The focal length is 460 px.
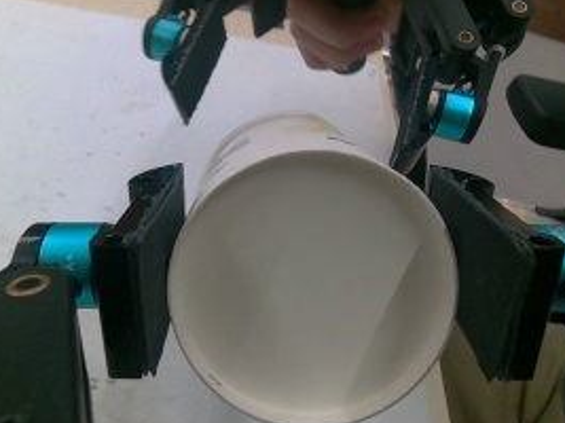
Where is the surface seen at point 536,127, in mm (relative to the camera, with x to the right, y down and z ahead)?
(194, -64, 356)

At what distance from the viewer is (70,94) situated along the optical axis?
1.188 ft

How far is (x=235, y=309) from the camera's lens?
0.291 feet

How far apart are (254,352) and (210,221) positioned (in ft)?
0.090

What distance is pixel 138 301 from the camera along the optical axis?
7.8 centimetres

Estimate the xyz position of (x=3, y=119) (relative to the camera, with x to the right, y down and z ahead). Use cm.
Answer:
(-20.6, -6.8, 32.7)

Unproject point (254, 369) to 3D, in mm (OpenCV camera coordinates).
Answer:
(-5, 31, 91)

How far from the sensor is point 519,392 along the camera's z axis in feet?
1.095

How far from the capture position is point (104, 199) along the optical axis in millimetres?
290

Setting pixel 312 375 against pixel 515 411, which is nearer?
pixel 312 375

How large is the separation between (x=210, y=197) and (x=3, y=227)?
0.233m

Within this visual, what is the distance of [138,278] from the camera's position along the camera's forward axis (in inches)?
3.04

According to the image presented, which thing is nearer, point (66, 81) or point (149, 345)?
point (149, 345)

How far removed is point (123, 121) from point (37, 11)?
0.698 feet

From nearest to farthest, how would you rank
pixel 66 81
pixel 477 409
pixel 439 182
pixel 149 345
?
1. pixel 149 345
2. pixel 439 182
3. pixel 477 409
4. pixel 66 81

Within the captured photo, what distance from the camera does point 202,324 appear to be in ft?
0.292

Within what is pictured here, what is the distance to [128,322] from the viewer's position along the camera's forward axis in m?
0.079

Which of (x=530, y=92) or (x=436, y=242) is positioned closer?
(x=436, y=242)

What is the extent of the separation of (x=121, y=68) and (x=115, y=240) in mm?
369

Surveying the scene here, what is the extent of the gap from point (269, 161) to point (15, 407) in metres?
0.053

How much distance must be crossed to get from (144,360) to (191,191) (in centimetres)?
23.3

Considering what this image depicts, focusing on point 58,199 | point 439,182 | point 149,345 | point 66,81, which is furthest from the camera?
point 66,81

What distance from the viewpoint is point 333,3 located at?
8.27 inches
